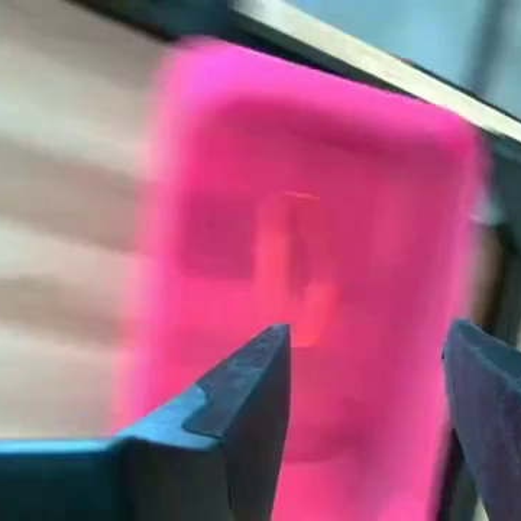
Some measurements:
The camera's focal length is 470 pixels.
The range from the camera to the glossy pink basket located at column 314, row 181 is 0.232 metres.
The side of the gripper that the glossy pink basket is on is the left.
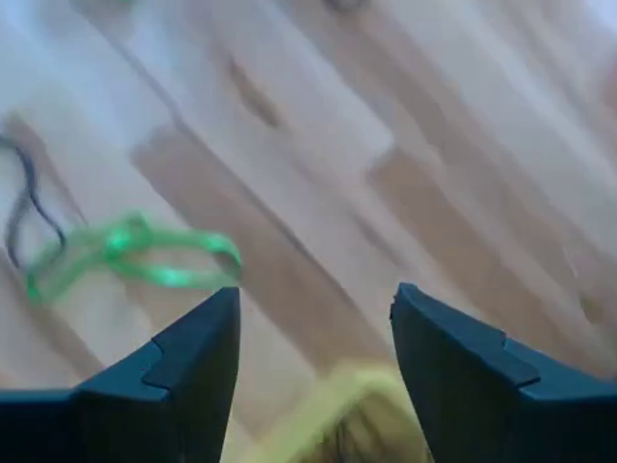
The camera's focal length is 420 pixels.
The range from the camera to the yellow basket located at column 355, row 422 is 0.242 metres.
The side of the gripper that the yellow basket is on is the right.
